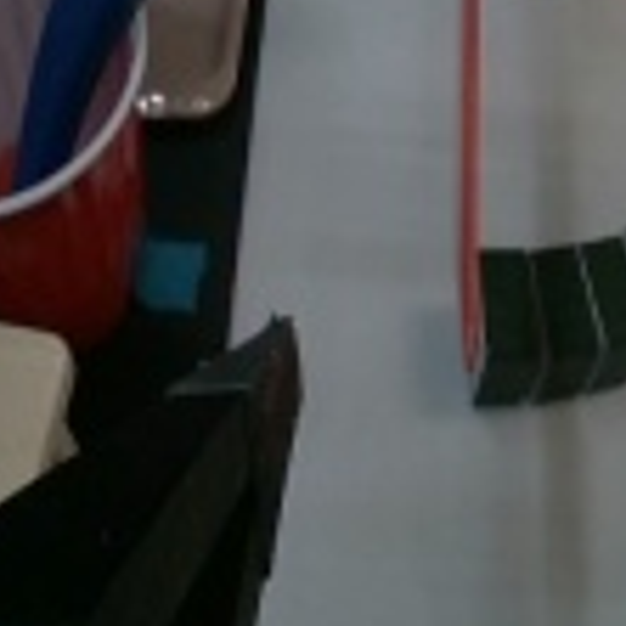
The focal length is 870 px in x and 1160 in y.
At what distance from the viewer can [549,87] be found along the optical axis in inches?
17.43

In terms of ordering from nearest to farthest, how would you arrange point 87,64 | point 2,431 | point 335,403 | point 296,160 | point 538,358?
point 2,431
point 87,64
point 538,358
point 335,403
point 296,160

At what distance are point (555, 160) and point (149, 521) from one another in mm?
371

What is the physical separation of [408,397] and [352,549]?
5.5 centimetres

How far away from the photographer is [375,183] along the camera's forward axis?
0.424 meters

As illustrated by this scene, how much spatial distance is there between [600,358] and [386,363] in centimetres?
9.6

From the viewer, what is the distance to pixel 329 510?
0.370m

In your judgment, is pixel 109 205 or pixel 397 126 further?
pixel 397 126

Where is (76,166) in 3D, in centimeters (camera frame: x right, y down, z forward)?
(-7.4, -3.5, 29.0)

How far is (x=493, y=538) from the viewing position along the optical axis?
362 millimetres

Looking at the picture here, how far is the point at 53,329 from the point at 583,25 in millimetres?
292

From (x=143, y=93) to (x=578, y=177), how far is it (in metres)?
0.217

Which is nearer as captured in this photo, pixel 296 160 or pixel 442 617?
pixel 442 617

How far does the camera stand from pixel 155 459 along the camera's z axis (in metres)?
0.102

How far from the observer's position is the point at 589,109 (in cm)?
43.7

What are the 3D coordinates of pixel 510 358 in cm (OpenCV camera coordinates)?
(7.8, 1.4, 34.0)

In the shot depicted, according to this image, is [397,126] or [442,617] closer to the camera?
[442,617]

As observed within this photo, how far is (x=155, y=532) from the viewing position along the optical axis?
0.297ft

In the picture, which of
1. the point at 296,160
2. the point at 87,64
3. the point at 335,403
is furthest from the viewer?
the point at 296,160

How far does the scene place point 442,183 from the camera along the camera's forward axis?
0.423 m

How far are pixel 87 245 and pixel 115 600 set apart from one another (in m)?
0.250

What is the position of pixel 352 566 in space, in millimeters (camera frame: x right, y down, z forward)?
(17, 76, 361)

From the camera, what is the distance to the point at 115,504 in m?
0.094
